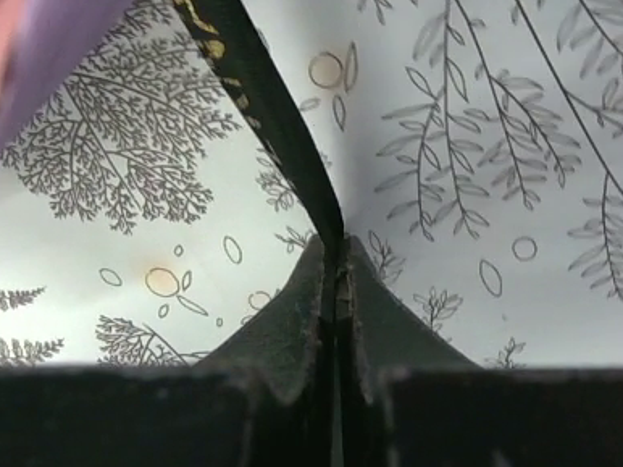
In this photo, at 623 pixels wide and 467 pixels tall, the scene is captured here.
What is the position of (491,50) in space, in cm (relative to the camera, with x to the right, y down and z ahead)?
(3.6, -3.6, 12.2)

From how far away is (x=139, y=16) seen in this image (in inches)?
5.06

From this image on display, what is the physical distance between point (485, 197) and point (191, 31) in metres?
0.074

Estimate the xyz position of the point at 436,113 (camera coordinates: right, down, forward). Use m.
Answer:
(0.027, -0.025, 0.131)

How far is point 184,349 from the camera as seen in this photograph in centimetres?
17.9

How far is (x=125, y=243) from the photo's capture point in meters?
0.162

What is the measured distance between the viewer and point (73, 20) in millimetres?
95

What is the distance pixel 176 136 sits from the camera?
14.3cm

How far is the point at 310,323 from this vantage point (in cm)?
9.4

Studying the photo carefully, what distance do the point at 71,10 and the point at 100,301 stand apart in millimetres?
97

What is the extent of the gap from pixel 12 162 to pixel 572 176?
130 mm

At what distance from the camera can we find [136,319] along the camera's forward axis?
6.91 inches

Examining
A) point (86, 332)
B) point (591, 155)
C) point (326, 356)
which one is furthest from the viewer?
point (86, 332)

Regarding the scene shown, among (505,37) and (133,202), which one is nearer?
(505,37)

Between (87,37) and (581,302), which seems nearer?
(87,37)

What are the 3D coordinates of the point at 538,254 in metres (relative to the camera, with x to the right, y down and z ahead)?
(0.053, 0.005, 0.147)

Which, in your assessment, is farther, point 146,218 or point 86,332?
point 86,332

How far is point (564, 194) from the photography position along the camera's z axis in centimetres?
13.8

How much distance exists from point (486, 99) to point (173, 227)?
80mm

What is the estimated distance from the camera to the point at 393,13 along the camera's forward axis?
0.121 meters

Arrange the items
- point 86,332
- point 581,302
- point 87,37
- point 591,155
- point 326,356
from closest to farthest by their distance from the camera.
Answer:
point 326,356, point 87,37, point 591,155, point 581,302, point 86,332

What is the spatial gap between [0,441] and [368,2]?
0.351 feet

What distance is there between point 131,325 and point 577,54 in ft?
0.429
